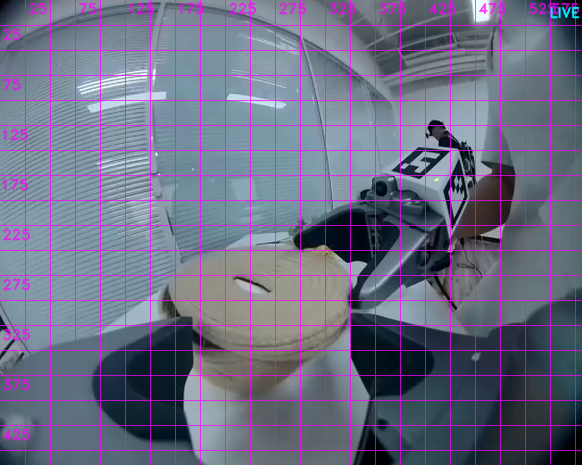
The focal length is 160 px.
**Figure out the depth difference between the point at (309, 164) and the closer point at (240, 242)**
32.1 cm

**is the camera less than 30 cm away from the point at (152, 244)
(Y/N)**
N

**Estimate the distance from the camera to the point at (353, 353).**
7.2 cm

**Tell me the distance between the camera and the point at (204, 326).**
8.4 cm

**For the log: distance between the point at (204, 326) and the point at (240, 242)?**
66.4 cm

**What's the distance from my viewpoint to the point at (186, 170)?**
58.9 cm

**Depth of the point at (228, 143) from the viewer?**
69.3 cm

